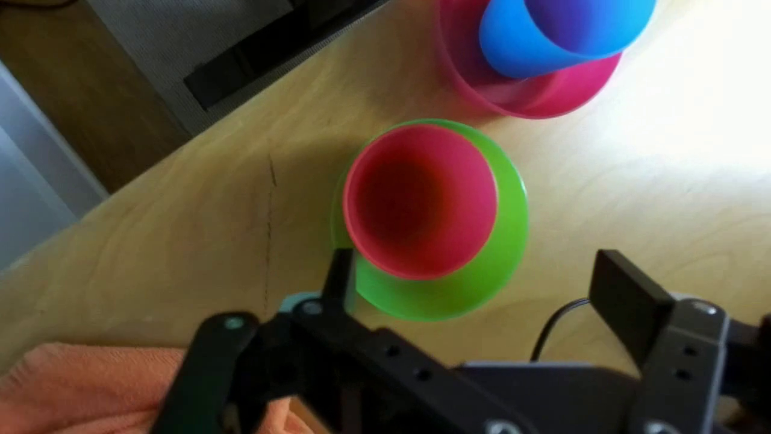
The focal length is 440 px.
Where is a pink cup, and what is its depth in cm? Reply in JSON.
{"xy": [422, 202], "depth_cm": 28.6}
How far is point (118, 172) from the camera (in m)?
0.994
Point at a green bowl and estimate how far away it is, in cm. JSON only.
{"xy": [445, 296], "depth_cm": 25.3}
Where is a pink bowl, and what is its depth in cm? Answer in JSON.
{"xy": [579, 91], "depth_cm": 28.2}
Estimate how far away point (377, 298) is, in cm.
25.6
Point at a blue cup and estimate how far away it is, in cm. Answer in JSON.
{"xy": [512, 46], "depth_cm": 25.1}
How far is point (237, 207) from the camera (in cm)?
28.6
